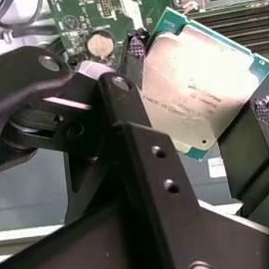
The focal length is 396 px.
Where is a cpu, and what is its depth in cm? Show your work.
Location: (189, 96)
Edge pixels: (144, 62), (238, 113)
Size in pixels = sqrt((238 - 144)**2 + (113 - 62)**2) = 107 px
Actual size ~ 4.2 cm
Depth = focal length * actual size / size in pixels = 396 * 4.2 / 107 = 15.5 cm
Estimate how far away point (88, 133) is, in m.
0.11
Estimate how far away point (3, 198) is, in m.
0.25
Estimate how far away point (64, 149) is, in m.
0.11
